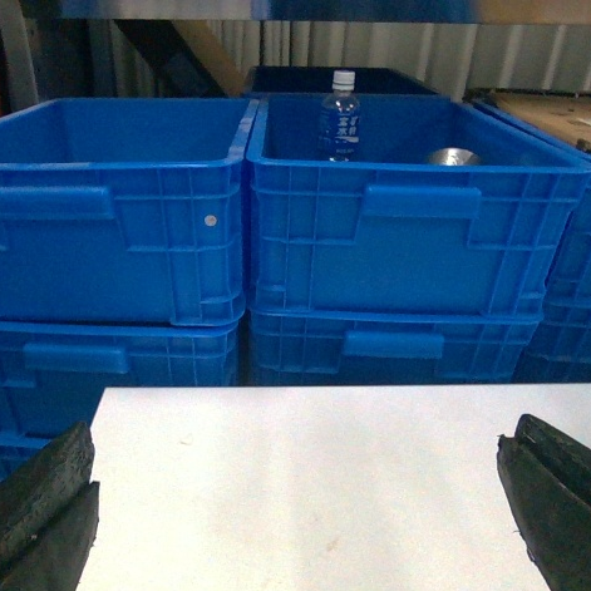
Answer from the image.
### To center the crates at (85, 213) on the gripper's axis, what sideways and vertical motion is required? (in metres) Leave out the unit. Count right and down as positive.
(-0.15, 0.07)

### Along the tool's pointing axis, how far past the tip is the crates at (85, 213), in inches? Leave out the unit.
13

